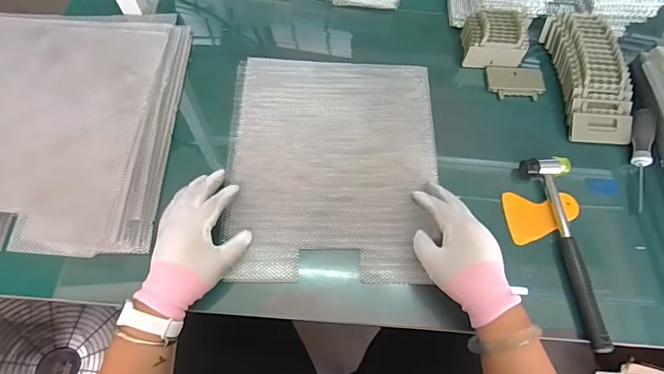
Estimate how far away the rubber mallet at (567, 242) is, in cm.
49.7
